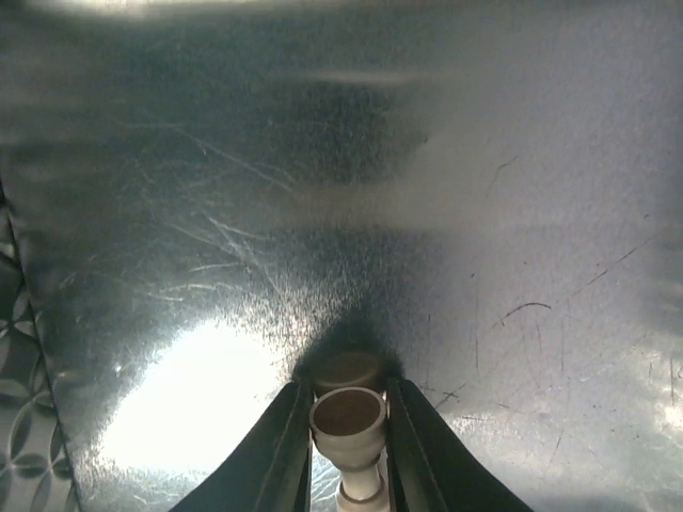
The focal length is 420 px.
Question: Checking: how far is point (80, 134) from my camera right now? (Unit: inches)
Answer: 3.3 inches

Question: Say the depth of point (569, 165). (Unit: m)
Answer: 0.084 meters

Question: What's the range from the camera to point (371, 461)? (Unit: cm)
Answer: 8.6 centimeters

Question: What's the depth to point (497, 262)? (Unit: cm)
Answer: 8.9 centimeters

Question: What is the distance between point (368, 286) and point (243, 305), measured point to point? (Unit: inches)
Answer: 1.1 inches

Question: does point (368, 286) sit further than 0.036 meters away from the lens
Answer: yes

